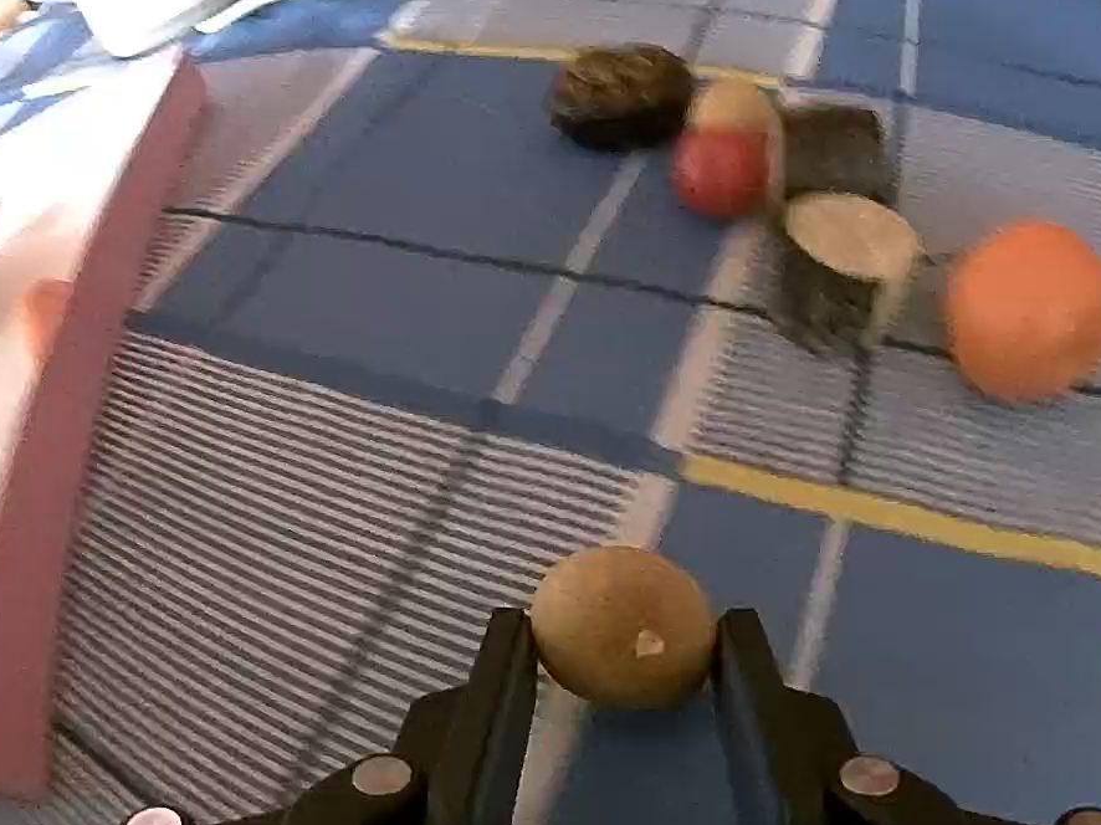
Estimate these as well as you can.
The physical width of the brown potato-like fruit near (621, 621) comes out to 2.6 cm.
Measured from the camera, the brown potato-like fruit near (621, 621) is 10.3 cm away.
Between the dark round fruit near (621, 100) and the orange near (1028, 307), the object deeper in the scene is the dark round fruit.
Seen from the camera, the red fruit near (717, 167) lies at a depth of 18.7 cm.
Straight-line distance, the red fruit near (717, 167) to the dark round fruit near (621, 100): 4.3 cm.
